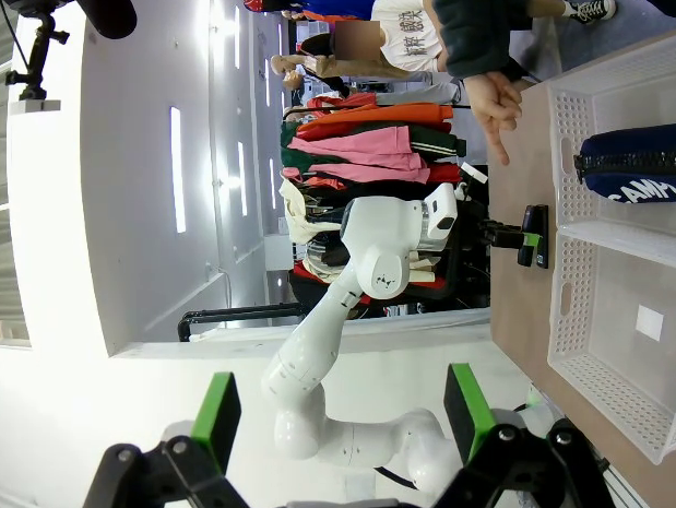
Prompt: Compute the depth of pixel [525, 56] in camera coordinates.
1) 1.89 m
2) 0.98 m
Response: 1

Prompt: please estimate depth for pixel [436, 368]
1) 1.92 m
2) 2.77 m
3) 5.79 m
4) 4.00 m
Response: 1

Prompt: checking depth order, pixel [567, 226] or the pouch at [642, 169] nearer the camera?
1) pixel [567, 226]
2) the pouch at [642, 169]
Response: 2

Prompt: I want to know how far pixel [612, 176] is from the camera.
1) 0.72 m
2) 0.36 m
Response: 2

